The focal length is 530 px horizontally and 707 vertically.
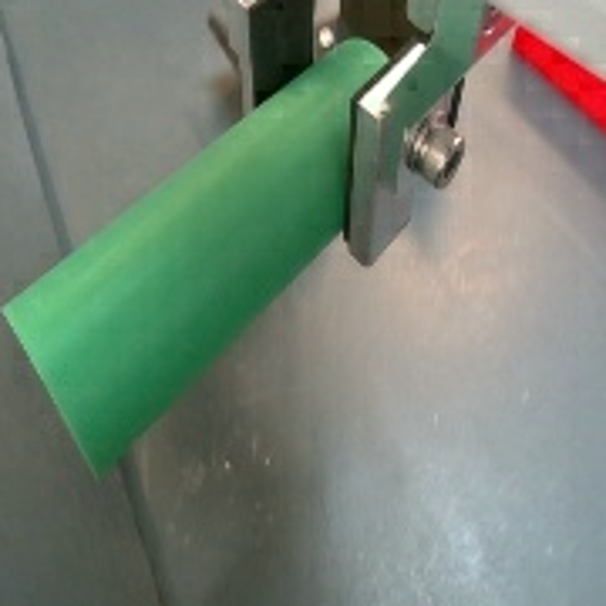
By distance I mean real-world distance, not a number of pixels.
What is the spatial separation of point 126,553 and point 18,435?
0.052 metres

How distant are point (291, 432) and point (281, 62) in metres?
0.129

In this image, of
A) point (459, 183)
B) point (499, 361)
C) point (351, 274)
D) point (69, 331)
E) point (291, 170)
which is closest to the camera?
point (69, 331)

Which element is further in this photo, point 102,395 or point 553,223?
point 553,223

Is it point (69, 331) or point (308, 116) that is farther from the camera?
point (308, 116)

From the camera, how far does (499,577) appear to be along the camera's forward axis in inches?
8.22

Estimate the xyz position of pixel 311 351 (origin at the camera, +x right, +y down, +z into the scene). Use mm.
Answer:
(4, 18, 256)

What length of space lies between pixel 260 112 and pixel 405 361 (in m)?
0.143

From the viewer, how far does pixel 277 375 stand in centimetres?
25.0

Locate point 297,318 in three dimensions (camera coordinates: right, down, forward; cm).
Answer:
(-0.3, 0.6, 26.4)

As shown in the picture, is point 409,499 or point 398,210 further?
point 409,499

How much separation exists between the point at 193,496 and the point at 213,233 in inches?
5.12

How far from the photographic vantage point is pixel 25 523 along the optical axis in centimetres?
17.9

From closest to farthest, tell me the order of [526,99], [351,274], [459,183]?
[351,274], [459,183], [526,99]

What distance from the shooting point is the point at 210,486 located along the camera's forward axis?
0.742 feet

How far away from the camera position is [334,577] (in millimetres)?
209

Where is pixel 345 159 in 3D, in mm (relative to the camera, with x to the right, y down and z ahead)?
(11, -29, 139)

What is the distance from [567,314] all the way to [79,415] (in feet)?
0.781

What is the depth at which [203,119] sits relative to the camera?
1.089 feet

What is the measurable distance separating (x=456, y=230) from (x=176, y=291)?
20.9cm

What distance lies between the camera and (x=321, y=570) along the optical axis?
211 mm

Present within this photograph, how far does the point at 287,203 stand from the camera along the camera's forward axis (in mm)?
130

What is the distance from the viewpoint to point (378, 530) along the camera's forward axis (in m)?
0.218
